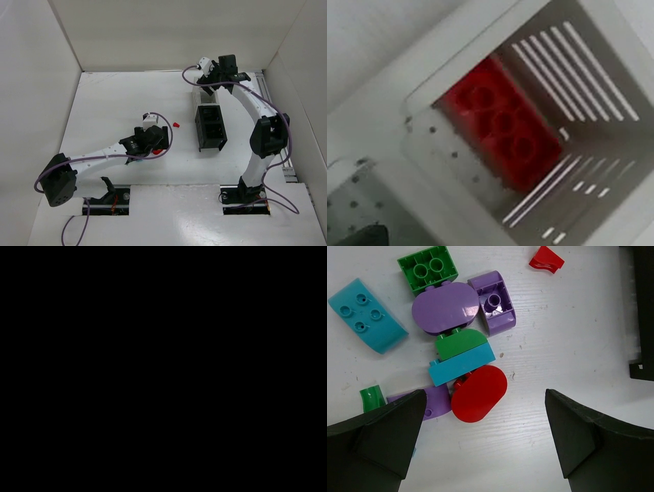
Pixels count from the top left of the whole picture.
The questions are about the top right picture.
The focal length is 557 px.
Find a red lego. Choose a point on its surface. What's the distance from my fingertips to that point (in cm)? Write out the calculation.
Where the fingertips would meet: at (530, 236), depth ≈ 14.9 cm
Red lego: at (505, 121), depth ≈ 27.3 cm
Forward = object depth − fingertip depth = 27.3 − 14.9 = 12.4 cm
Right of the fingertips ≈ -1.7 cm
Down from the fingertips ≈ -4.0 cm
Total distance = √(forward² + right² + down²) = √(12.4² + (-1.7)² + (-4.0)²) = 13.1 cm
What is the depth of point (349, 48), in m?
0.290
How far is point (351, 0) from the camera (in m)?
0.289
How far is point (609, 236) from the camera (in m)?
0.208
